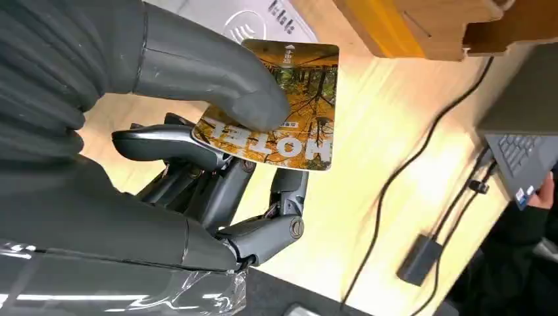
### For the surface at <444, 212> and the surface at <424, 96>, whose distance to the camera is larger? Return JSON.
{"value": "surface at <444, 212>"}

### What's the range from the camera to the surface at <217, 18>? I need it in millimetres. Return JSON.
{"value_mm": 177}

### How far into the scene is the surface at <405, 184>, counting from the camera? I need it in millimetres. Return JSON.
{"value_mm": 359}

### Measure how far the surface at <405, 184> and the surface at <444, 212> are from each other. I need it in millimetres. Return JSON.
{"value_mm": 122}

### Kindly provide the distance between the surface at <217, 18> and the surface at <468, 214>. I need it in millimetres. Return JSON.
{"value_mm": 479}

